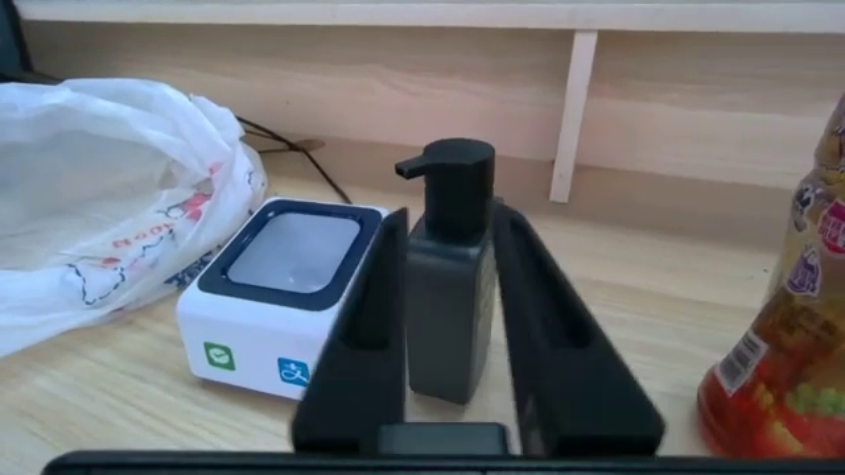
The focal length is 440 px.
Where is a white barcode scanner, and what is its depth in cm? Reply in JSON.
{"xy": [259, 304], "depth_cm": 22.2}
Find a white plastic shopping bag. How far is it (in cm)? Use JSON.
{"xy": [134, 180], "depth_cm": 48.2}
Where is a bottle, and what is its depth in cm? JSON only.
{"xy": [450, 279], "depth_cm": 18.3}
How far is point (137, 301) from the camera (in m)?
0.30
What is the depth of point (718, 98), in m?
0.42
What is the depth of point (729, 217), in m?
0.39
